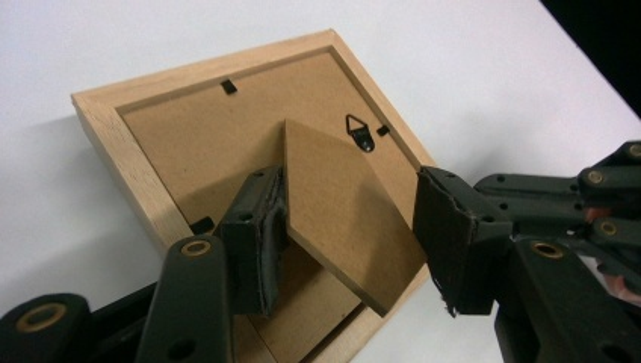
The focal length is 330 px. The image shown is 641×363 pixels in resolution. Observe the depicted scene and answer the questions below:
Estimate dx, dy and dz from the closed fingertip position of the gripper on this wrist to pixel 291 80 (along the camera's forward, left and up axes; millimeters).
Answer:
(34, 23, 47)

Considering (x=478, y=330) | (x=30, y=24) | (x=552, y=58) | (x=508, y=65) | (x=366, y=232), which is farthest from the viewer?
(x=552, y=58)

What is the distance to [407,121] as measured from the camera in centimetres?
20.8

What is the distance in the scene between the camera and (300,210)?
7.9 centimetres

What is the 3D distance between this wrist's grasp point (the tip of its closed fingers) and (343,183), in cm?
1.3

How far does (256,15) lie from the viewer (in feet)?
0.626

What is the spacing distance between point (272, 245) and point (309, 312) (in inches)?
1.68

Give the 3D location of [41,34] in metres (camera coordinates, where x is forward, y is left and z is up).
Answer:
(0.136, 0.117, 0.062)

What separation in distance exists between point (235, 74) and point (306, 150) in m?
0.051

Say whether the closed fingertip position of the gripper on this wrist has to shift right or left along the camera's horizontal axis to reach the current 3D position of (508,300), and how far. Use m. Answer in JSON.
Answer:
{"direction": "right", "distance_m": 0.028}

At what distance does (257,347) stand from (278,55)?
115mm

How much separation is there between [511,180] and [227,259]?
0.405 feet

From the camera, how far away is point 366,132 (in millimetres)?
152

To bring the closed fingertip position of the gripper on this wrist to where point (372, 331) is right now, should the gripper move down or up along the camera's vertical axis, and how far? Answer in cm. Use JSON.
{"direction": "down", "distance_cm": 5.0}

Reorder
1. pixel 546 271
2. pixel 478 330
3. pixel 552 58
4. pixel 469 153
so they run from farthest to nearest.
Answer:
pixel 552 58
pixel 469 153
pixel 478 330
pixel 546 271

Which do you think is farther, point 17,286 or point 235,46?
point 235,46

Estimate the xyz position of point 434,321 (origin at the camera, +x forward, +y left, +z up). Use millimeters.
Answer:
(160, -56, -68)

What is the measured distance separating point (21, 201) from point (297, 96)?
0.107m

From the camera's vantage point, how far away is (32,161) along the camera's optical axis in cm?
11.7

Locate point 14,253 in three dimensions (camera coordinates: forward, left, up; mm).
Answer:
(105, 99, -23)

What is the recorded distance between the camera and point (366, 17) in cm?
23.5

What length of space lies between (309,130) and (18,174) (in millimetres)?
104

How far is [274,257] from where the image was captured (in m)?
0.077

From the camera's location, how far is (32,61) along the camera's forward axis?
0.131m

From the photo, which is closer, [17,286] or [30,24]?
[17,286]

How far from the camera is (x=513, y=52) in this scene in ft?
1.016
